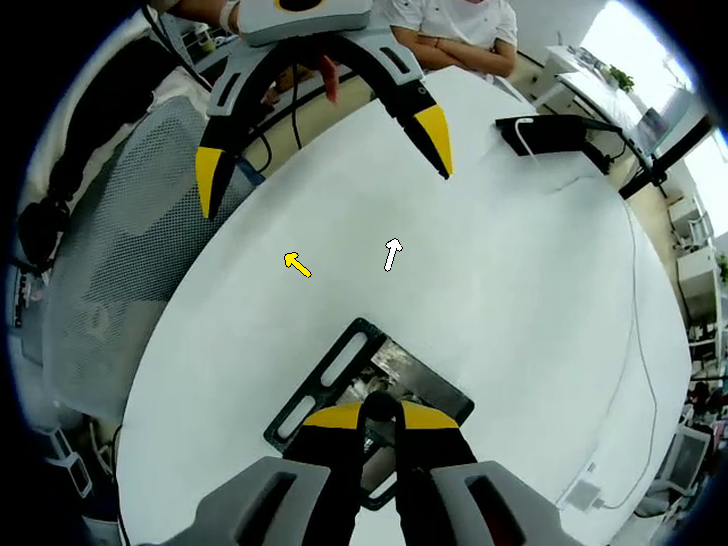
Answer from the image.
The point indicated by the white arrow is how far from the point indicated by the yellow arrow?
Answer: 10.4 centimetres
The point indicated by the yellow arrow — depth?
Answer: 21.9 centimetres
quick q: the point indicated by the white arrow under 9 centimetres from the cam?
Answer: nope
